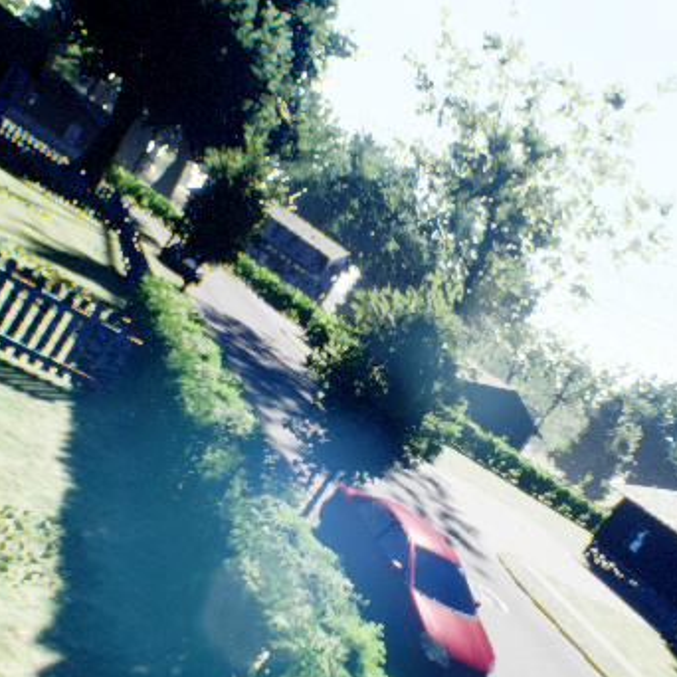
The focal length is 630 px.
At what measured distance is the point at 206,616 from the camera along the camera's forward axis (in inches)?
230

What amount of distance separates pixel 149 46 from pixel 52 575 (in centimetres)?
4987

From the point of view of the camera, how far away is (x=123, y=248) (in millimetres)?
32536

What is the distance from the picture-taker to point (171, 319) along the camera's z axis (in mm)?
14577

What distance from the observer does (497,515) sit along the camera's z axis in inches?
1163

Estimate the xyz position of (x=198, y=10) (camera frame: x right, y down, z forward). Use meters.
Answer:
(-8.86, -21.19, 47.63)

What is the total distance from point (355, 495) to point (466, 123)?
30.7 metres

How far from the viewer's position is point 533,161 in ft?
118

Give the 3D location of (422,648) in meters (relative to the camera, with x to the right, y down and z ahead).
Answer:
(1.22, 4.50, 8.52)

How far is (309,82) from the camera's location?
60.8 meters

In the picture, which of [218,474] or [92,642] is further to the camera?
[218,474]

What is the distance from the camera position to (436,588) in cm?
969

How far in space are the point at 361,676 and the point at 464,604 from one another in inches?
215

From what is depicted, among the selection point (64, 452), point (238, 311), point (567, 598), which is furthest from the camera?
point (238, 311)

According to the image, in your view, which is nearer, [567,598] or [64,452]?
[64,452]

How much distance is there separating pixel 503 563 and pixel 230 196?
747 inches

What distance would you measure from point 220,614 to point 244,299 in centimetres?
4558

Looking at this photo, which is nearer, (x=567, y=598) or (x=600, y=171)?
(x=567, y=598)

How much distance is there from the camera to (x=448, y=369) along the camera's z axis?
37.6ft

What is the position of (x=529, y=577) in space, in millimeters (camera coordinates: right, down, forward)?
(6661, 8294, 20428)

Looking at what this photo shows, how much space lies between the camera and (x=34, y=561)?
22.4 ft

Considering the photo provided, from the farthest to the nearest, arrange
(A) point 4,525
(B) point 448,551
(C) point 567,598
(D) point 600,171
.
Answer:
1. (D) point 600,171
2. (C) point 567,598
3. (B) point 448,551
4. (A) point 4,525

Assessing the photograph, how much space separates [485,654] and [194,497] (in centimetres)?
518
